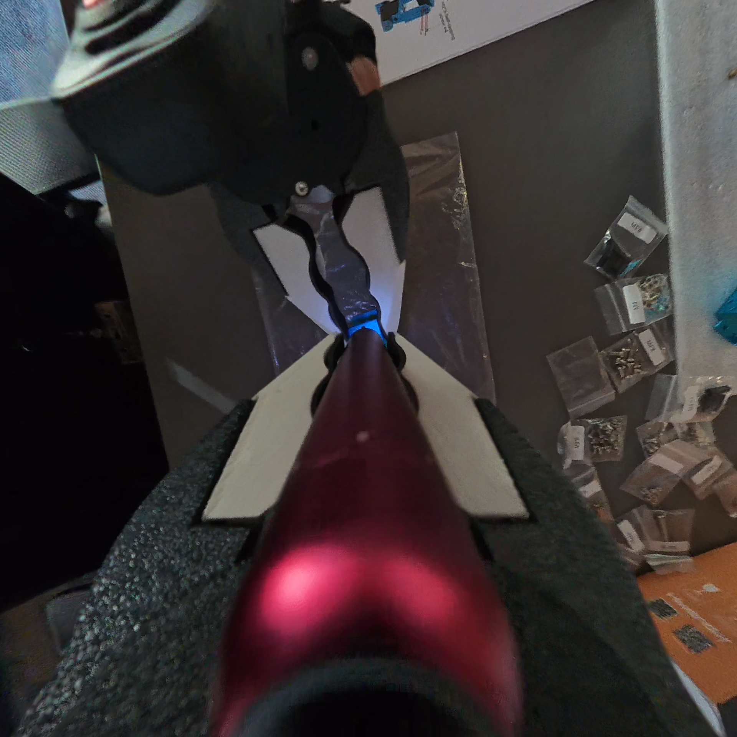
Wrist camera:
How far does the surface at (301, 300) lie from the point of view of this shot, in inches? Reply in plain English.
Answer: The distance from the camera to the surface at (301, 300) is 7.4 in.
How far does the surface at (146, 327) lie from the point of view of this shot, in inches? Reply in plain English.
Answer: The distance from the camera to the surface at (146, 327) is 9.7 in.
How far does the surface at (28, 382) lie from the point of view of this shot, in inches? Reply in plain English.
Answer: The distance from the camera to the surface at (28, 382) is 10.2 in.
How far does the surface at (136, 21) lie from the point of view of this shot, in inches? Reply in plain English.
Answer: The distance from the camera to the surface at (136, 21) is 2.1 in.
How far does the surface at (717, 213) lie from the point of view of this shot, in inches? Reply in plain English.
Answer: The distance from the camera to the surface at (717, 213) is 9.5 in.
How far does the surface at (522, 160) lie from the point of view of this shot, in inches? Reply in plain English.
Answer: The distance from the camera to the surface at (522, 160) is 9.3 in.
